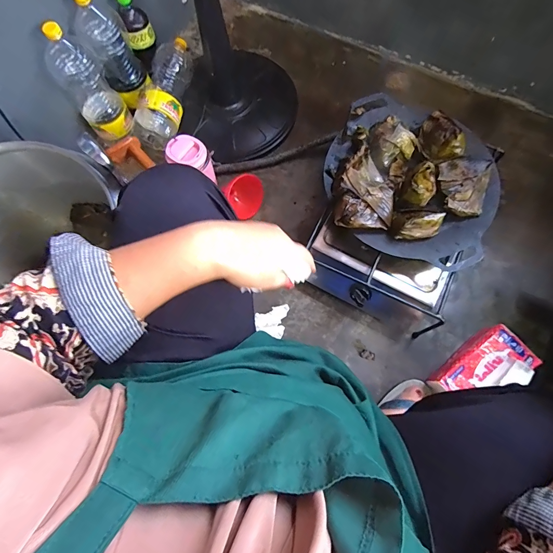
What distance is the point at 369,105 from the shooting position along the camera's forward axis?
2.419ft

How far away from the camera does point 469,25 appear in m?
0.827

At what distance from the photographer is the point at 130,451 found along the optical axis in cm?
19.8

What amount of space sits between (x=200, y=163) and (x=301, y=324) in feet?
1.368

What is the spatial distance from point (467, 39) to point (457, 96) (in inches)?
5.22

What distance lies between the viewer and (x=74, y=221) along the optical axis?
744mm

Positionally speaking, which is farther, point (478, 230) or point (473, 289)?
point (473, 289)

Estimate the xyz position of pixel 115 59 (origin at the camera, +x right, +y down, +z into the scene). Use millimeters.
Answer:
(-381, -512, 779)

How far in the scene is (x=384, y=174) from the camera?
66.9 cm

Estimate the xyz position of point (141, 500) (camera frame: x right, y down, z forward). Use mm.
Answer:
(-71, 118, 174)

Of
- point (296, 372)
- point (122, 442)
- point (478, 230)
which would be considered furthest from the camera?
point (478, 230)

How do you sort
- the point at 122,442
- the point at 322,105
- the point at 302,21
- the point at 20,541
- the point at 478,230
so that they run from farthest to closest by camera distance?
the point at 302,21
the point at 322,105
the point at 478,230
the point at 122,442
the point at 20,541

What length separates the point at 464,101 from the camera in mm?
927

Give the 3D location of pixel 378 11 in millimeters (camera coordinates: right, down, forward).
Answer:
(281, -731, 912)

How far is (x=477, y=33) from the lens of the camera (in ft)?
2.724

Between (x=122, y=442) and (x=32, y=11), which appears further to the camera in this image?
(x=32, y=11)

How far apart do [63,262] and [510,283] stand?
2.888 ft

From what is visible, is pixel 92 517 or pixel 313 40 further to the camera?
pixel 313 40

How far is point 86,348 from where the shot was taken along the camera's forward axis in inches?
11.68

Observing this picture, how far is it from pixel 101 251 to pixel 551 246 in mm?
977

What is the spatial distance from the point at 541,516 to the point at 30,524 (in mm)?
361

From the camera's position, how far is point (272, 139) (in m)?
0.885

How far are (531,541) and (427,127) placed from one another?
68.1cm
